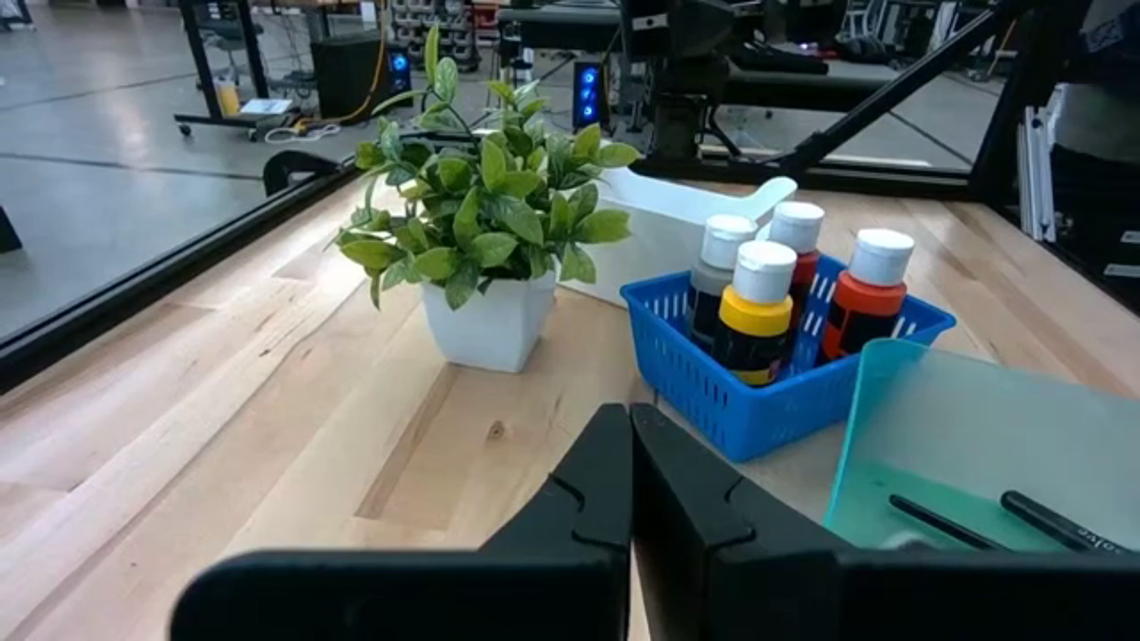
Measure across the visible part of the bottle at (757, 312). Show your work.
True size ≈ 3.3 cm
Edges: (722, 306), (790, 319)
Size in pixels = √((790 - 722)² + (319 - 306)²) = 69 px
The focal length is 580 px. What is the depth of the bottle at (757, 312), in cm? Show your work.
Distance from the camera = focal length · true size / size in pixels = 580 · 3.3 / 69 = 27.7 cm
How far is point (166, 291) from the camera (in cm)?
42.1
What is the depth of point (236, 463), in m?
0.282
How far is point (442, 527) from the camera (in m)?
0.253
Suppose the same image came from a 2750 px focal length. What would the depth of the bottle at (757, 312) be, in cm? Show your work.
Distance from the camera = focal length · true size / size in pixels = 2750 · 3.3 / 69 = 131.5 cm
